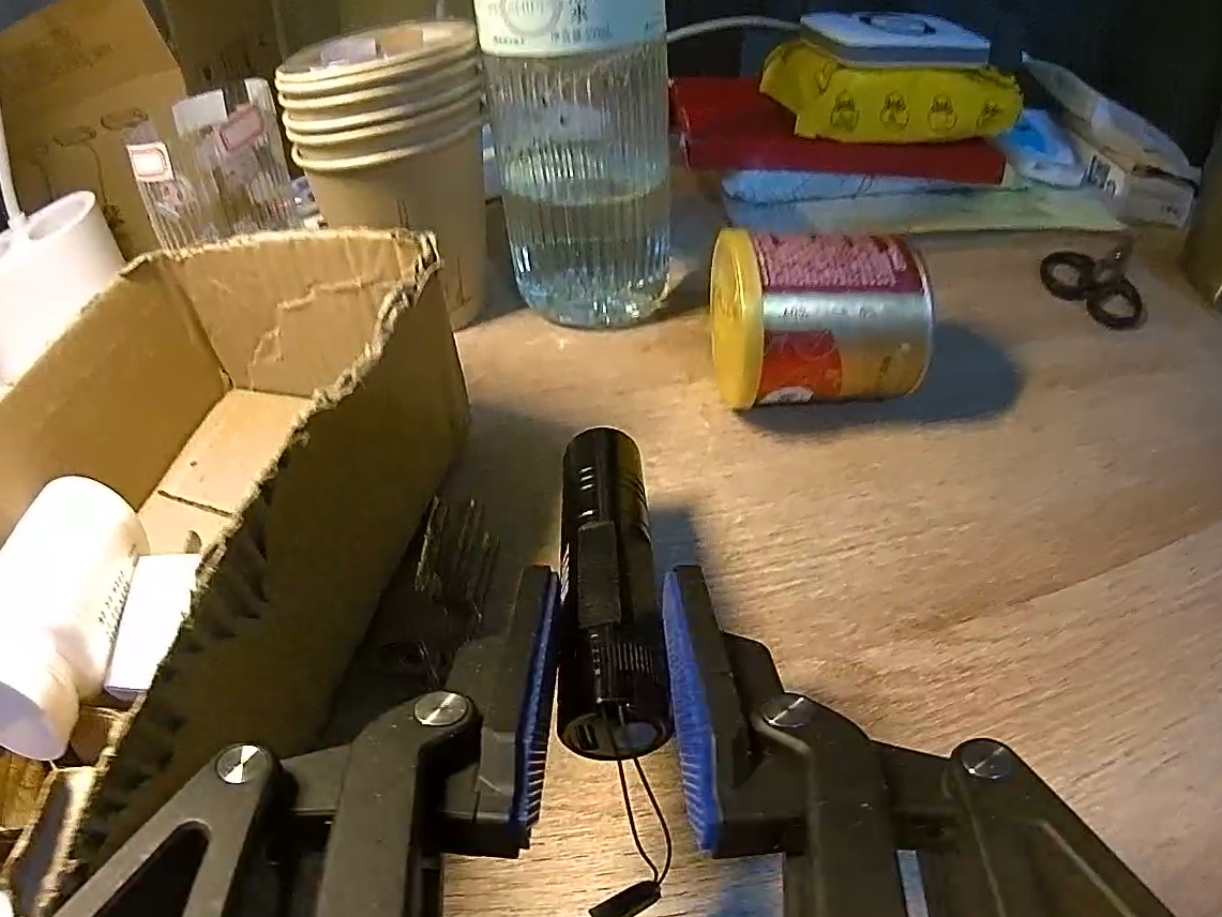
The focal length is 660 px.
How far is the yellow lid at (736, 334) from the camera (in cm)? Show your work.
Physical span ≈ 5.5 cm
Endpoints: (736, 229), (736, 408)
Span in the image = 408 − 229 = 179 px
Depth = focal length × physical span ÷ span in the image = 660 × 5.5 ÷ 179 = 20.3 cm
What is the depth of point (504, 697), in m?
0.08
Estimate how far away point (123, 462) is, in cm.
18.2
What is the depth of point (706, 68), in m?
0.38
